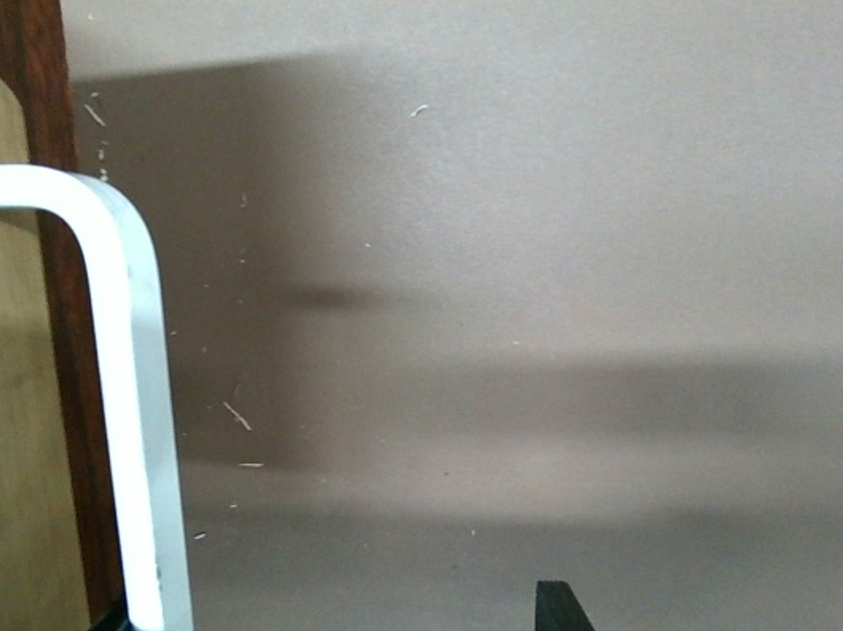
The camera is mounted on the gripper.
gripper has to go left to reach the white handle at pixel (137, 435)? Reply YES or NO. YES
